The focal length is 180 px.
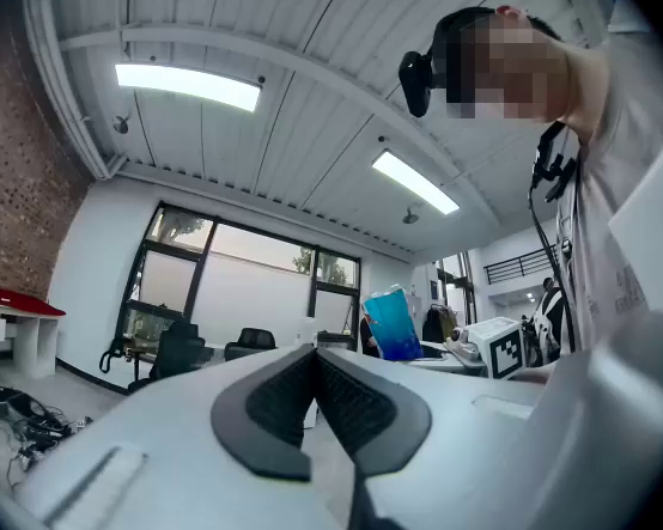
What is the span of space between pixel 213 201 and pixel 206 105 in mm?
1365

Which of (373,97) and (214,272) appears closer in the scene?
(373,97)

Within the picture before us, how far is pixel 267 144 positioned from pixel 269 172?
43.2 cm

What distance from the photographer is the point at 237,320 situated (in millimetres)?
2268

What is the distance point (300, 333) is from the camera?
208.2 centimetres

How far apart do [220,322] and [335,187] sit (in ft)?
7.889

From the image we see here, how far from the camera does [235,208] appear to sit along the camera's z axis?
234.4 centimetres

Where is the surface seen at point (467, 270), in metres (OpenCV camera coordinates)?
(5.567, 0.286, 6.545)

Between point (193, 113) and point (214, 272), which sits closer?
point (193, 113)

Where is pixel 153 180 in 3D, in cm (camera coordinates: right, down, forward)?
(-242.2, -116.4, 163.6)

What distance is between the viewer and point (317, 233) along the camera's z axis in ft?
9.816

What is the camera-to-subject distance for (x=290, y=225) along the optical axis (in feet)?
9.037

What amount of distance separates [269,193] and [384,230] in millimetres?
2069

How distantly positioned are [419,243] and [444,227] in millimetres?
704

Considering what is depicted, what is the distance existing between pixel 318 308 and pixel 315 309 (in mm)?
67

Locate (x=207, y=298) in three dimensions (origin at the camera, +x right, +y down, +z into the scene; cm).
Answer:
(-168.8, 48.0, 212.2)

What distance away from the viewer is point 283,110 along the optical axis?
49.81 inches

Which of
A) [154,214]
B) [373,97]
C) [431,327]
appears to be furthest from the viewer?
[431,327]

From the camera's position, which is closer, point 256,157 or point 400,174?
point 400,174

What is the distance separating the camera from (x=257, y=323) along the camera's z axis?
94.46 inches

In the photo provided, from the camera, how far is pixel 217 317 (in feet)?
6.991

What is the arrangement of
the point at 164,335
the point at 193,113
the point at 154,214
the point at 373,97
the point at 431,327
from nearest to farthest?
the point at 373,97
the point at 193,113
the point at 164,335
the point at 154,214
the point at 431,327

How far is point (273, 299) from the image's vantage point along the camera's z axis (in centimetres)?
261.4
